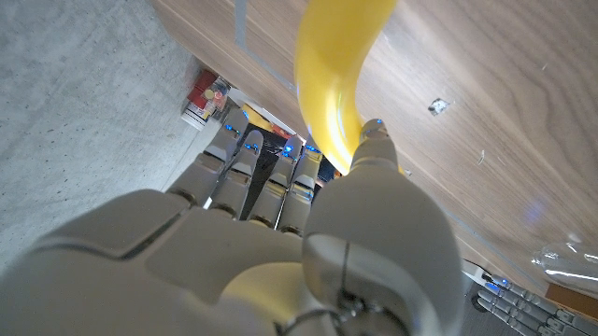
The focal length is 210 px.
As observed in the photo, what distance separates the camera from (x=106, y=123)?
55.2 cm

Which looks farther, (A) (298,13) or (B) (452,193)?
(B) (452,193)

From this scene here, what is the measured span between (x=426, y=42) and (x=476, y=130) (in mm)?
125

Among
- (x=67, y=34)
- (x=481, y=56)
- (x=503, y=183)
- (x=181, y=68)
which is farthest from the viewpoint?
(x=181, y=68)

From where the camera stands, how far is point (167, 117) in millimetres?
883

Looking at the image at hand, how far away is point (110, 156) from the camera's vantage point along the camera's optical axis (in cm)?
65.3

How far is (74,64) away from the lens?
385 millimetres

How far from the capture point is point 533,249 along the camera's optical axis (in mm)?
430

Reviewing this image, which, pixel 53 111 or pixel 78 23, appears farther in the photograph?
pixel 53 111

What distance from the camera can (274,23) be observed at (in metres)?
0.28

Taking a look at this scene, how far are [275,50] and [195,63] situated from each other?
67.6 centimetres

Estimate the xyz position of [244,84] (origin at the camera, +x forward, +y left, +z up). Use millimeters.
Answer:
(565, 138, 224)

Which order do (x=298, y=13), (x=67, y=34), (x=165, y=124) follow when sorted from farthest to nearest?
1. (x=165, y=124)
2. (x=67, y=34)
3. (x=298, y=13)

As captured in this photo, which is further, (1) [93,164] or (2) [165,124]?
(2) [165,124]

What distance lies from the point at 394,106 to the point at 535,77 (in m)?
0.14

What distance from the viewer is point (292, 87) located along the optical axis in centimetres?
41.8

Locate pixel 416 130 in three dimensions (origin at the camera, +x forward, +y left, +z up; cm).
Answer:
(30.7, -18.0, 5.9)

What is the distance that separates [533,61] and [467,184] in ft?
0.83

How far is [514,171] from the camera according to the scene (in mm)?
266

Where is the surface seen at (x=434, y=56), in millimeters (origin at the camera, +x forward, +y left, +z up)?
(195, -132, 102)

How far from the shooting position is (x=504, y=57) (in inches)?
6.43

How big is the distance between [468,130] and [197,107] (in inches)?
40.56

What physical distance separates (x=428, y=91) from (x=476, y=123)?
0.210 feet
